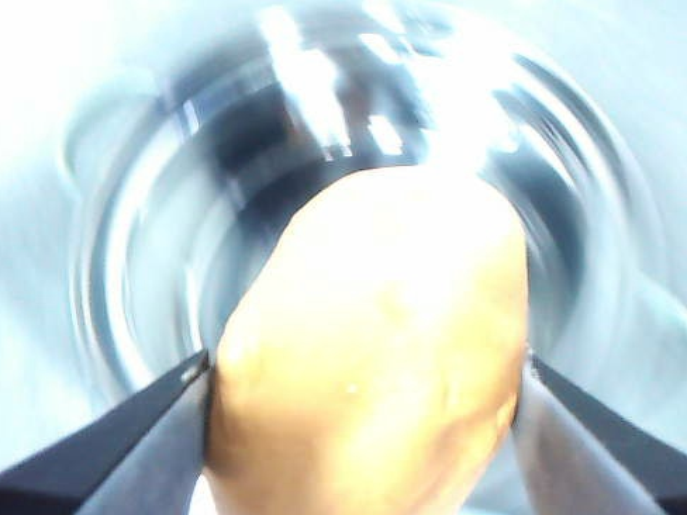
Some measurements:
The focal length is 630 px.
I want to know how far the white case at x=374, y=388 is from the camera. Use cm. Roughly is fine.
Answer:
I can't tell, because I don't see any white case.
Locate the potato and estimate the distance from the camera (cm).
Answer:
x=372, y=329, 10 cm
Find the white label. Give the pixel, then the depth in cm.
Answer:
I'd need a view that shows the white label, and this one doesn't.
